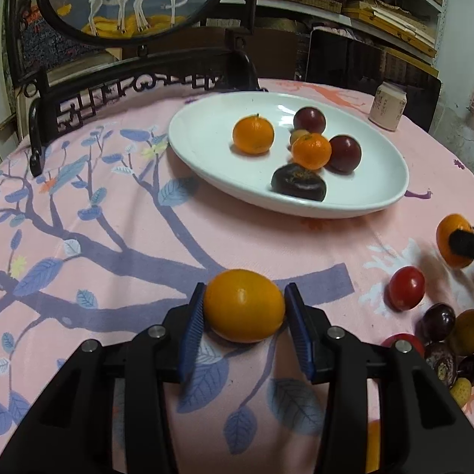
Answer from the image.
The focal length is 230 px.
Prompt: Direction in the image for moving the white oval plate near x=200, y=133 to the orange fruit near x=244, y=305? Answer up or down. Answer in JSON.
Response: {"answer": "down"}

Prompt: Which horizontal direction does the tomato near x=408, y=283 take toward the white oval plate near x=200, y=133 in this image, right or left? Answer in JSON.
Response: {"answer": "left"}

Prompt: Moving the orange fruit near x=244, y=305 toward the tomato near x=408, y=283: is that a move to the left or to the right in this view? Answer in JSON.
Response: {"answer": "right"}

